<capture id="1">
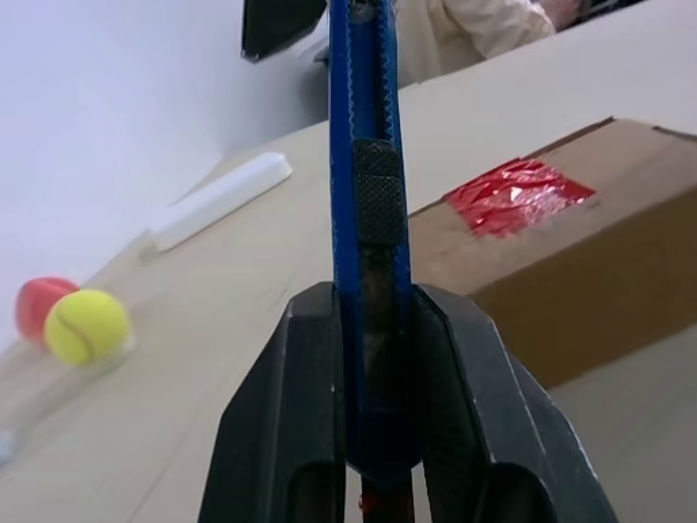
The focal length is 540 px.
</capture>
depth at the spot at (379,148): 101 millimetres
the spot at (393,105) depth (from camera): 111 millimetres
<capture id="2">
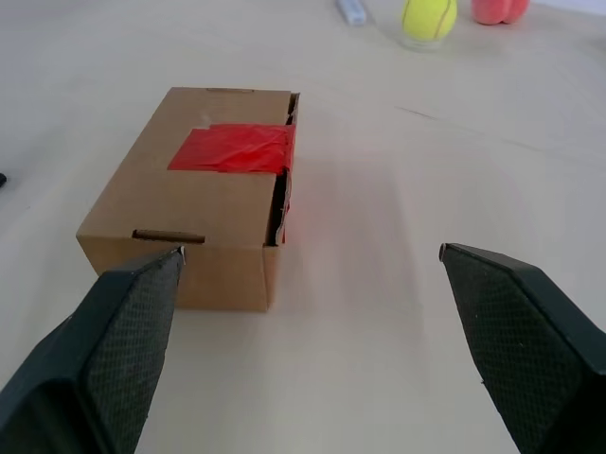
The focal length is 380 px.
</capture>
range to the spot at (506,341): 72 millimetres
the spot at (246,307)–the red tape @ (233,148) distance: 88 millimetres
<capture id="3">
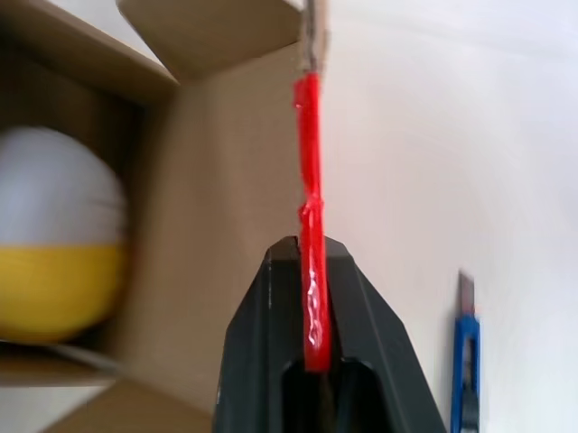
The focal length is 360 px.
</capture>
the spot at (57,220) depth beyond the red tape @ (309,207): 67 millimetres
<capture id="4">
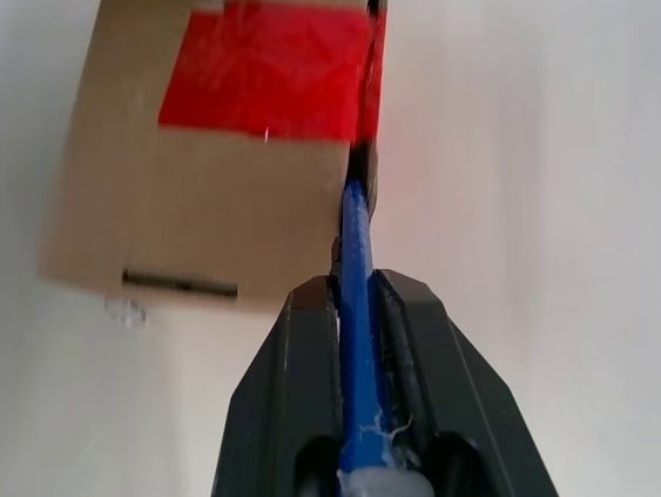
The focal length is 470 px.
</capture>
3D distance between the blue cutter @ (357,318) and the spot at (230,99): 84 millimetres
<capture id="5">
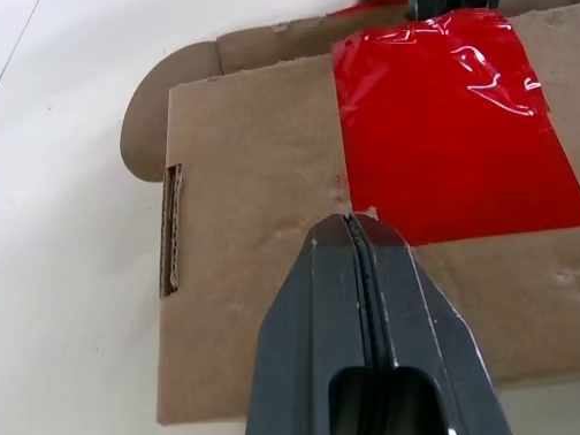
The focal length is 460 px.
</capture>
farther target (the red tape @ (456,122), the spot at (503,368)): the red tape @ (456,122)
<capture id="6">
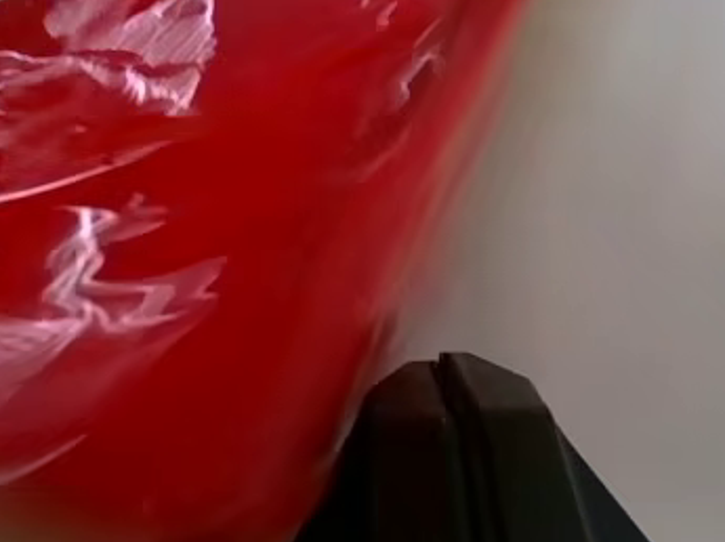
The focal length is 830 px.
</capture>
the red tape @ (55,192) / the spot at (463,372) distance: 49 millimetres
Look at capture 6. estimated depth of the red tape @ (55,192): 93 millimetres
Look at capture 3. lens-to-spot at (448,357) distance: 190 millimetres
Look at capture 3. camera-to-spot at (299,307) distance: 63 millimetres
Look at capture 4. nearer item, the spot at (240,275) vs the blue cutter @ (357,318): the blue cutter @ (357,318)
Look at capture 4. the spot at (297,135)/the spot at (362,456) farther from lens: the spot at (297,135)
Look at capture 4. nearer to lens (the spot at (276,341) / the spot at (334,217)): the spot at (276,341)
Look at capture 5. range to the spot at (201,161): 123 millimetres
